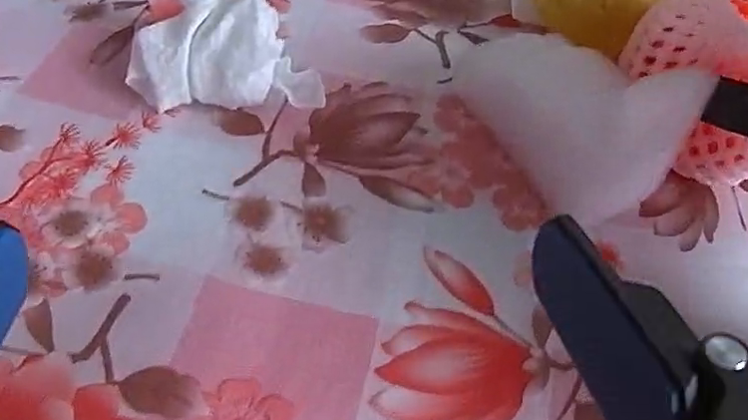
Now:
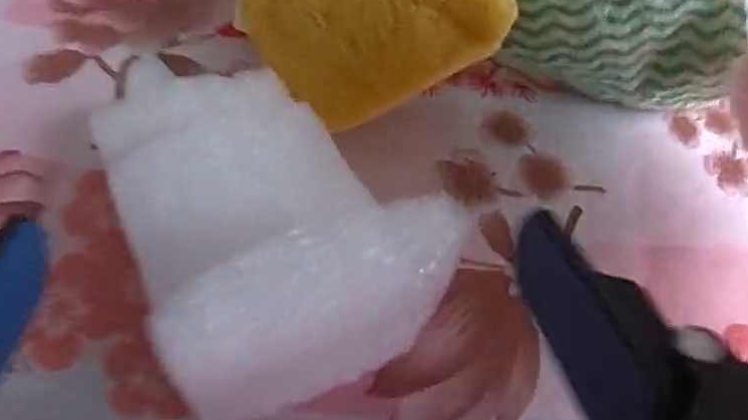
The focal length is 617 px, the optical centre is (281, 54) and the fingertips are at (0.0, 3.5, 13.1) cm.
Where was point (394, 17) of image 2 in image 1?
out of view
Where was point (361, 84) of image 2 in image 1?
[611, 30]
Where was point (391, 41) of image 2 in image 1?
[625, 3]
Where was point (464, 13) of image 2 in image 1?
out of view
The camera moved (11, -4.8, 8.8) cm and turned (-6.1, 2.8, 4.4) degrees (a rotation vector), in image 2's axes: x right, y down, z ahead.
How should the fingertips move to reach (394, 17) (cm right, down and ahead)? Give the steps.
Same point in image 1: out of view, so can't triangulate
Depth ≈ 14.5 cm
Right of the camera = (x − centre x) × depth ÷ focal length = (394 − 281) × 14.5 ÷ 617 = 2.7 cm
Down from the camera = (y − centre y) × depth ÷ focal length = (17 − 54) × 14.5 ÷ 617 = -0.9 cm
From the fingertips = (right, down, depth) − fingertips = (2.7, -0.9, 14.5) − (0.0, 3.5, 13.1) = (2.7, -4.4, 1.4) cm
Would the fingertips close on that exact spot? no
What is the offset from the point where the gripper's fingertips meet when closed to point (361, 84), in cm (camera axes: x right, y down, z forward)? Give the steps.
Same point in image 1: (611, 30)
Lens distortion: too large to triangulate
Depth ≈ 15.6 cm
Right of the camera = (x − centre x) × depth ÷ focal length = (361 − 281) × 15.6 ÷ 617 = 2.0 cm
Down from the camera = (y − centre y) × depth ÷ focal length = (84 − 54) × 15.6 ÷ 617 = 0.8 cm
From the fingertips = (right, down, depth) − fingertips = (2.0, 0.8, 15.6) − (0.0, 3.5, 13.1) = (2.0, -2.7, 2.5) cm
Would the fingertips close on that exact spot? no
